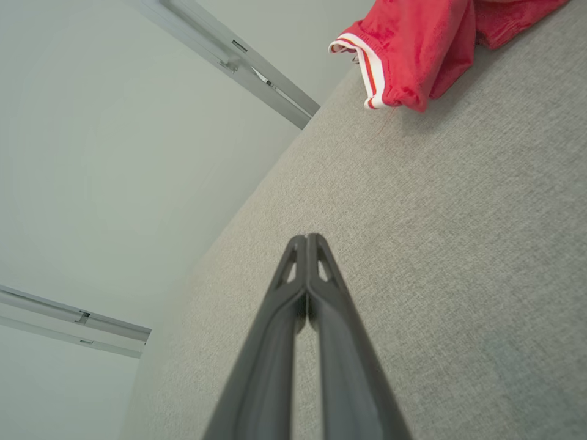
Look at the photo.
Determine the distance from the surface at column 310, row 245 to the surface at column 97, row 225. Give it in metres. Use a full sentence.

The Euclidean distance from the surface at column 310, row 245 to the surface at column 97, row 225 measures 0.951 metres.

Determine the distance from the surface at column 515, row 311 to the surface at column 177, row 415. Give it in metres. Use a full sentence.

The Euclidean distance from the surface at column 515, row 311 to the surface at column 177, row 415 measures 0.373 metres.

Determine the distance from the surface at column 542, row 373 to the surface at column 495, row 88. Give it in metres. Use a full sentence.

The Euclidean distance from the surface at column 542, row 373 to the surface at column 495, row 88 measures 0.163 metres.

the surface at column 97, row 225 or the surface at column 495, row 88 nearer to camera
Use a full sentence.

In this photo, of the surface at column 97, row 225 and the surface at column 495, row 88, the one closer to the camera is the surface at column 495, row 88.

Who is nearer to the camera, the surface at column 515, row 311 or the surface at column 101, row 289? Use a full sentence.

Depth-wise, of the surface at column 515, row 311 and the surface at column 101, row 289, the nearer is the surface at column 515, row 311.

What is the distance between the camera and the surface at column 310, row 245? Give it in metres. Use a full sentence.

The z-distance from the camera to the surface at column 310, row 245 is 0.097 metres.

